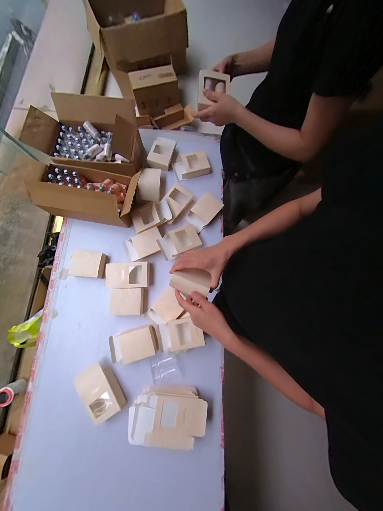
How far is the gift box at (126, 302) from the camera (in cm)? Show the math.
Edges: (109, 302), (143, 302)
Actual size ≈ 12.2 cm
Size in pixels = 143 − 109 = 34 px
Focal length ≈ 170 px
Depth = focal length × actual size / size in pixels = 170 × 12.2 / 34 = 61.0 cm
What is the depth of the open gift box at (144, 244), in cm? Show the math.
Edges: (125, 252), (161, 236)
Actual size ≈ 15.0 cm
Size in pixels = √((161 − 125)² + (252 − 236)²) = 39 px
Depth = focal length × actual size / size in pixels = 170 × 15.0 / 39 = 65.4 cm
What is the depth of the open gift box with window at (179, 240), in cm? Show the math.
Edges: (160, 250), (197, 233)
Actual size ≈ 15.5 cm
Size in pixels = √((197 − 160)² + (250 − 233)²) = 41 px
Depth = focal length × actual size / size in pixels = 170 × 15.5 / 41 = 64.3 cm
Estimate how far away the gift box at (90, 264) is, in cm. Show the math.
Edges: (69, 263), (106, 263)
Actual size ≈ 13.6 cm
Size in pixels = 106 − 69 = 37 px
Depth = focal length × actual size / size in pixels = 170 × 13.6 / 37 = 62.5 cm
